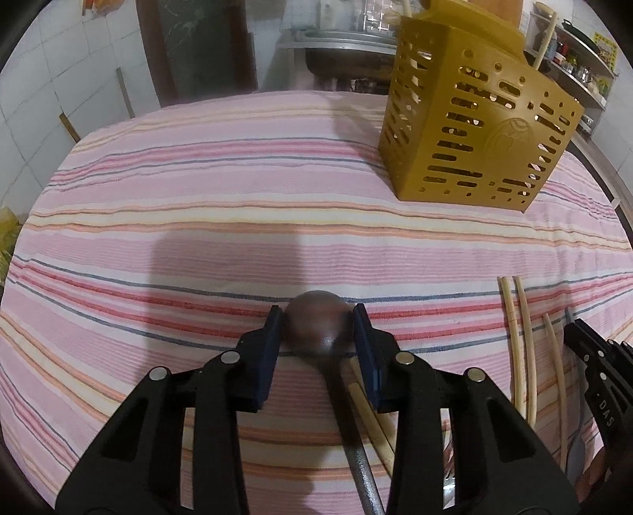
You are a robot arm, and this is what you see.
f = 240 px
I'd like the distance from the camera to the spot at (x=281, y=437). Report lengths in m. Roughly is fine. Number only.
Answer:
0.09
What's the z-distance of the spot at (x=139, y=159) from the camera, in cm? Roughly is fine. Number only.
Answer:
19
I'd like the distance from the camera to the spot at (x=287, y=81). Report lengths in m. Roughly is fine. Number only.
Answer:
1.14
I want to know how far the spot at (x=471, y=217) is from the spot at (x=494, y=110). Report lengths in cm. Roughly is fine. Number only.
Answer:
9
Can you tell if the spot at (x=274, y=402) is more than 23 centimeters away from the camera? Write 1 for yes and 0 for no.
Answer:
0
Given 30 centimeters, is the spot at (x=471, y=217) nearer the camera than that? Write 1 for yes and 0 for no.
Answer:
1
